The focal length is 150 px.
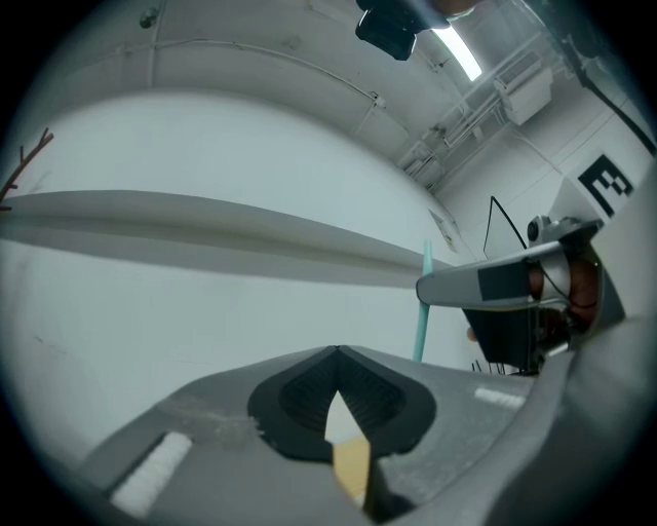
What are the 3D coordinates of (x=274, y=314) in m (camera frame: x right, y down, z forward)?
(-0.177, 0.164, 0.468)

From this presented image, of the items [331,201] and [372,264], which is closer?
[331,201]

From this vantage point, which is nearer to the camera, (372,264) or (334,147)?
(372,264)

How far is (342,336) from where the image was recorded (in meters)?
0.545

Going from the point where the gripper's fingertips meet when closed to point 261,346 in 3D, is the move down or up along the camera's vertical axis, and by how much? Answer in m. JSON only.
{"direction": "down", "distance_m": 0.192}

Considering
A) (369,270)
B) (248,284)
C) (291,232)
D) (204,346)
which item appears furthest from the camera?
(369,270)

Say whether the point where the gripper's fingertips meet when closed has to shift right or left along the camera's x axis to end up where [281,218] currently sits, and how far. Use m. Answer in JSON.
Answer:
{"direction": "left", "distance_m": 0.164}

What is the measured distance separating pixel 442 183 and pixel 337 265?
275.8cm

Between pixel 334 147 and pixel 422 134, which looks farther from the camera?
pixel 422 134

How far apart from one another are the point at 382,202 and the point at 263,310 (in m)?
0.871

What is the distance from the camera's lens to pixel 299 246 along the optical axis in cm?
62.8

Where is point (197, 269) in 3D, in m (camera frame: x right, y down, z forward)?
(-0.418, 0.018, 0.404)

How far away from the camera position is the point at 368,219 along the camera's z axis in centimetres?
69.8

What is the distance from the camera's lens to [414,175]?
2023mm

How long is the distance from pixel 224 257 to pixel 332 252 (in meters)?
0.438

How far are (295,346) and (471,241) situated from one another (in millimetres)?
2513

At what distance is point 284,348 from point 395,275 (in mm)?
717

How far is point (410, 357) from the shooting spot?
0.647m

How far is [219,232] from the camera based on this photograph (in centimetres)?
48.4

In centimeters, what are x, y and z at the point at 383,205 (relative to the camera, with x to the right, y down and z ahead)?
(32.7, -35.4, 88.2)

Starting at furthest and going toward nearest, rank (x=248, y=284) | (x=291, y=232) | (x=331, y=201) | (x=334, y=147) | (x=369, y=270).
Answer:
(x=334, y=147) > (x=369, y=270) > (x=331, y=201) > (x=291, y=232) > (x=248, y=284)

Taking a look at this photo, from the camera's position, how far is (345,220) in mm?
602

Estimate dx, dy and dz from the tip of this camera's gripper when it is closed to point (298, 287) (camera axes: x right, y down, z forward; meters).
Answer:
(-0.122, 0.031, 0.444)

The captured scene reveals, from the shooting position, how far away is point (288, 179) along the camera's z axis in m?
0.569

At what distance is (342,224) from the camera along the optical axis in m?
0.576

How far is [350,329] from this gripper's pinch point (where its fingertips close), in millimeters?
512

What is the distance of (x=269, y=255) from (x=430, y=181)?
9.261 feet
